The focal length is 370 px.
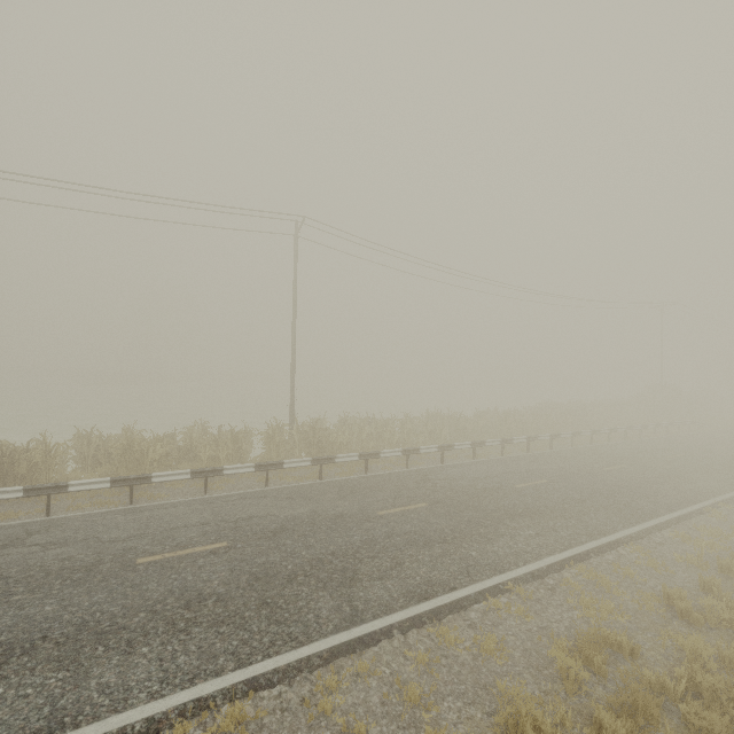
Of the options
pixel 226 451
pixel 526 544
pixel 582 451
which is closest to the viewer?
pixel 526 544

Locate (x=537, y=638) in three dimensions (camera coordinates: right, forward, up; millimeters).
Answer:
(2909, 6270, -4634)

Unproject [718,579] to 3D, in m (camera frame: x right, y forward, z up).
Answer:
(7.41, 7.74, -4.49)

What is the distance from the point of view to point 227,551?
8.16 meters

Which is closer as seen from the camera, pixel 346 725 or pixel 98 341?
pixel 346 725

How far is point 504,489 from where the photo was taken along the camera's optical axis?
13.0m

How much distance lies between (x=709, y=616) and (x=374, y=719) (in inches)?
258

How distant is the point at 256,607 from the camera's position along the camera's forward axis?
21.2 feet

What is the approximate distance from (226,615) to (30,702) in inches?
96.5

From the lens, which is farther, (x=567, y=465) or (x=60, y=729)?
(x=567, y=465)

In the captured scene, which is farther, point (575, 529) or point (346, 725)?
point (575, 529)

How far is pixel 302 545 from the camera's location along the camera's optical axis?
337 inches

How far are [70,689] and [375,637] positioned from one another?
166 inches

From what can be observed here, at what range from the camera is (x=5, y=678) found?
4.87m

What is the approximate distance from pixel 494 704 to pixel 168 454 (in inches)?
497

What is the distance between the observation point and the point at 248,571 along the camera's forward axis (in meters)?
7.44

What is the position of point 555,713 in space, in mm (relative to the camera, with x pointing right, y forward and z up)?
(2462, 4789, -4527)

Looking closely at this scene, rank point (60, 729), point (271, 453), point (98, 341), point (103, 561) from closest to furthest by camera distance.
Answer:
point (60, 729)
point (103, 561)
point (271, 453)
point (98, 341)

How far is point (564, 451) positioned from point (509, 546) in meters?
13.1

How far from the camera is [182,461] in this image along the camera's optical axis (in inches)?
588
